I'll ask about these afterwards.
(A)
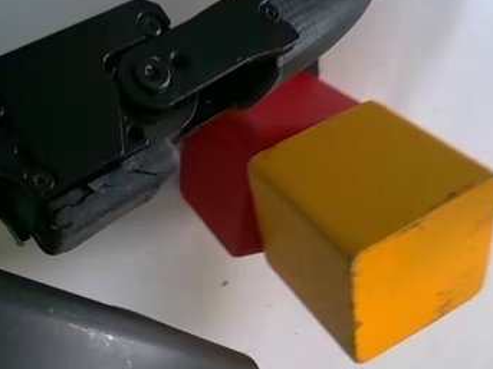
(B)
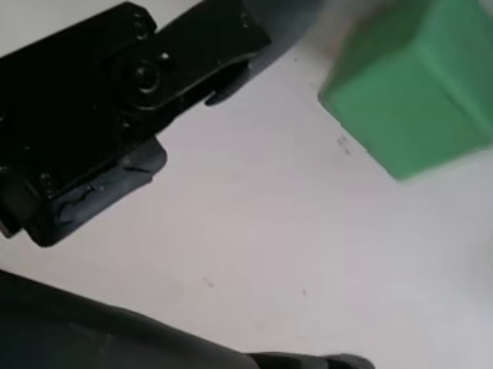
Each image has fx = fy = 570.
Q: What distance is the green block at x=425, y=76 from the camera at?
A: About 19.2 centimetres.
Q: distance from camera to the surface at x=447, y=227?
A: About 30.4 centimetres.
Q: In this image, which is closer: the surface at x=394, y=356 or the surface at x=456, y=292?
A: The surface at x=456, y=292.
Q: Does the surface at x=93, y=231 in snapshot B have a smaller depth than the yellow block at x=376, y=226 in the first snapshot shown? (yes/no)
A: No.
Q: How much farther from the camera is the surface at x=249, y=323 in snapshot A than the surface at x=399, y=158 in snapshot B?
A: 6.0 centimetres.
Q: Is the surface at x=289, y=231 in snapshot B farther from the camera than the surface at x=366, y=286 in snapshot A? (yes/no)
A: Yes.
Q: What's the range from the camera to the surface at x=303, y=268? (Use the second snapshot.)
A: About 39.3 centimetres.
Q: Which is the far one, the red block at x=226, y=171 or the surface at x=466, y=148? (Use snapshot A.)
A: The surface at x=466, y=148.
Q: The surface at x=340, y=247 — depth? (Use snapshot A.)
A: About 13.2 centimetres.
